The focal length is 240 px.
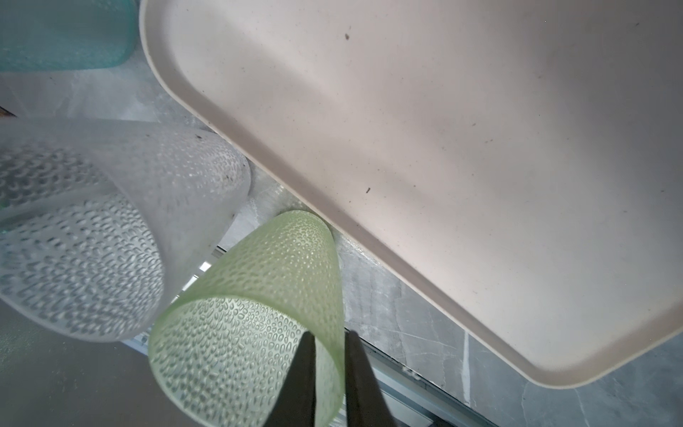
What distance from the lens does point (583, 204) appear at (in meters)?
0.151

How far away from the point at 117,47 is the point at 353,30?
0.134 metres

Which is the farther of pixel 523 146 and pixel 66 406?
pixel 66 406

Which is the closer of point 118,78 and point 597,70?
point 597,70

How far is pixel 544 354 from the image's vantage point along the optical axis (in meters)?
0.194

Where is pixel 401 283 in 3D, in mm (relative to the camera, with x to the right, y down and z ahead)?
(53, 56, 187)

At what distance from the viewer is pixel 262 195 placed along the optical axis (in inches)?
6.77

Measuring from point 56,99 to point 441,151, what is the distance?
0.844 feet

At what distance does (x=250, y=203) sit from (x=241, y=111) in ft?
0.192

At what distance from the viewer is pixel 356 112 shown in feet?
0.471

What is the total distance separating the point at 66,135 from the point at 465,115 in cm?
17.3

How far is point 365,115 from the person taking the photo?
14.4cm

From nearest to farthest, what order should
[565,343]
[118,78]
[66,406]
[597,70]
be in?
[597,70]
[118,78]
[565,343]
[66,406]

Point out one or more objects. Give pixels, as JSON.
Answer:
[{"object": "clear dimpled glass", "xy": [93, 240]}, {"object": "dimpled green glass", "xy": [251, 314]}]

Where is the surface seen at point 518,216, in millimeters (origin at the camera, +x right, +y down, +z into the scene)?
(121, 6, 157)

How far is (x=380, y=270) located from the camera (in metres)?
0.185

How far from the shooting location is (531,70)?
0.423 feet

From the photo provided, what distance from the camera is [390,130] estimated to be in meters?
0.146
